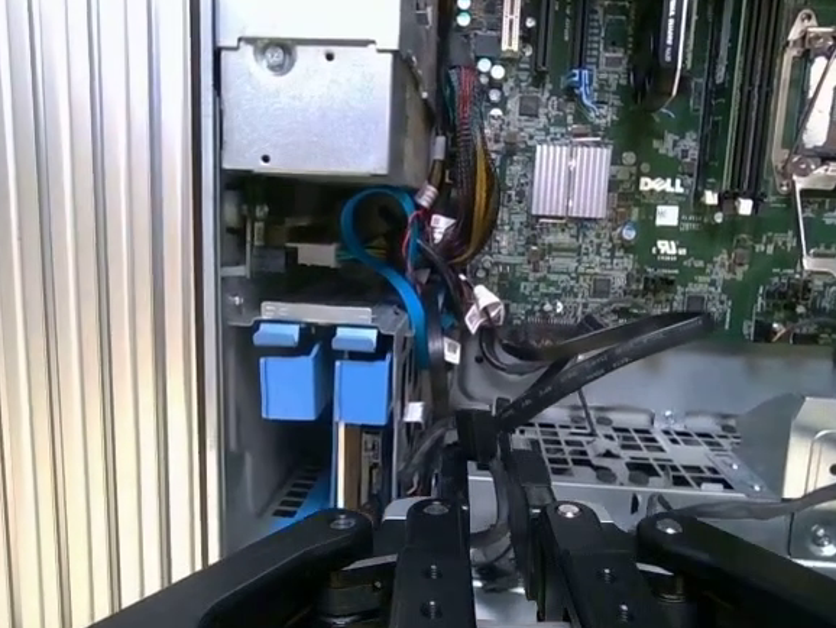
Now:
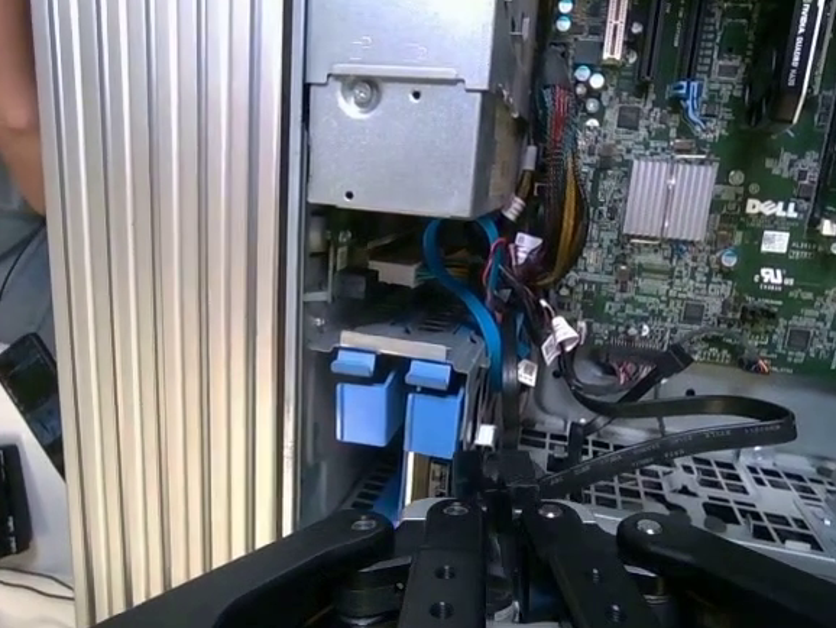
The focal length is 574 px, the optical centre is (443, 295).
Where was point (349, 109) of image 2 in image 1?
[262, 73]
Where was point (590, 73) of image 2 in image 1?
[491, 64]
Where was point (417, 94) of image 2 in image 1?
[330, 56]
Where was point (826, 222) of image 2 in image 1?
[708, 192]
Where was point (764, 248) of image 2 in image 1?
[658, 222]
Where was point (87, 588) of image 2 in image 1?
out of view
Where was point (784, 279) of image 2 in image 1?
[678, 250]
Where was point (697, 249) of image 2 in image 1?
[600, 226]
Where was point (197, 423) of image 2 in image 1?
[101, 449]
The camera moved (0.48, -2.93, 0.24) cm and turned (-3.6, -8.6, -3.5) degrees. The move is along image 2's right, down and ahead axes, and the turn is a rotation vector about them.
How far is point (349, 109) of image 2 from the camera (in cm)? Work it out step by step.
In image 1: (262, 73)
Lens distortion: small
With the camera's turn undone = (262, 73) rotated by (3.6, 8.6, 3.5) degrees = (364, 31)
Parallax in y = 31 - 109 = -78 px
Pixels from centre = 31 - 295 = -264 px
Depth = (focal length · move down - pixels from centre · move ahead) / parallax = (574 · (-2.93) - (-264) · 0.24) / (-78) = (-1681.82 - (-63.36)) / (-78) = -1618.46 / (-78) = 20.7 cm
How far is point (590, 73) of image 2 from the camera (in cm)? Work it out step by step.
In image 1: (491, 64)
Lens distortion: small
With the camera's turn undone = (491, 64) rotated by (3.6, 8.6, 3.5) degrees = (598, 20)
Parallax in y = 20 - 73 = -53 px
Pixels from centre = 20 - 295 = -275 px
Depth = (focal length · move down - pixels from centre · move ahead) / parallax = (574 · (-2.93) - (-275) · 0.24) / (-53) = (-1681.82 - (-66)) / (-53) = -1615.82 / (-53) = 30.5 cm
